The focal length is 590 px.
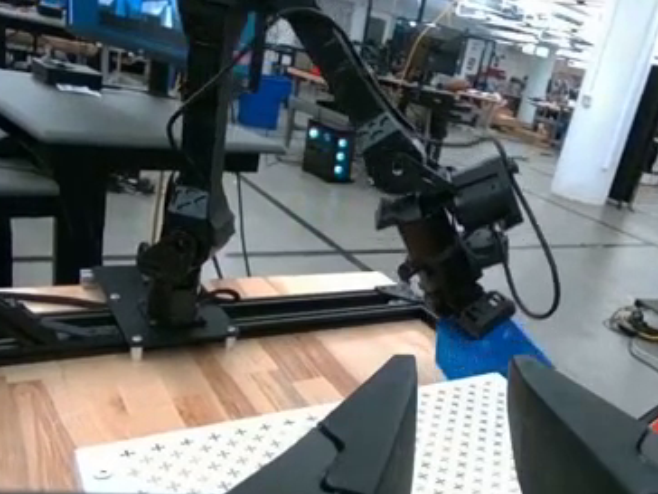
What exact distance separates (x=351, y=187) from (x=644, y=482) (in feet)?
17.326

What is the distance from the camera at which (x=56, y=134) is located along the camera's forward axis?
98.3cm

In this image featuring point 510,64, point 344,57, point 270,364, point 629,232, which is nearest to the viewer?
point 344,57

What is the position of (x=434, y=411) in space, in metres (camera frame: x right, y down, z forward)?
(0.077, 0.119, 0.414)

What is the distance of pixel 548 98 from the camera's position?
19.310ft

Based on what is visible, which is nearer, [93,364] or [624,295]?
[93,364]

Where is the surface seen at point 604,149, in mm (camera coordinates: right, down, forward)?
(2618, -932, 5343)

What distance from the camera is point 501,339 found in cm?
63.5

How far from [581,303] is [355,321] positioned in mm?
3102

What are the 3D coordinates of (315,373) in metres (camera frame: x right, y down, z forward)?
(-0.014, 0.150, 0.698)

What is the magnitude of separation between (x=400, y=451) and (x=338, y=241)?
12.639 ft

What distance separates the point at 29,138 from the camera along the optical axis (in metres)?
1.023

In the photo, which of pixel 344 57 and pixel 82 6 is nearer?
pixel 344 57

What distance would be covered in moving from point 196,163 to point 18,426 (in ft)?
0.986

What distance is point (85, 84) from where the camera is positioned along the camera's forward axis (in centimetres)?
136.2

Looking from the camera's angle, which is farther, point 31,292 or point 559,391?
point 31,292

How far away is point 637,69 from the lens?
16.908 ft

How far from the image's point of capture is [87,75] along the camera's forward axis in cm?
135.8

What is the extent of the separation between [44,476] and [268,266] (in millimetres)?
2830

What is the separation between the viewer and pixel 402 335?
0.828m

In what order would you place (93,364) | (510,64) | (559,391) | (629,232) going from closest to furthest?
1. (559,391)
2. (93,364)
3. (629,232)
4. (510,64)

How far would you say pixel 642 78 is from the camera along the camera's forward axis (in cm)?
520.3

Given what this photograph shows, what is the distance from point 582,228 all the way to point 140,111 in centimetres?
468.3
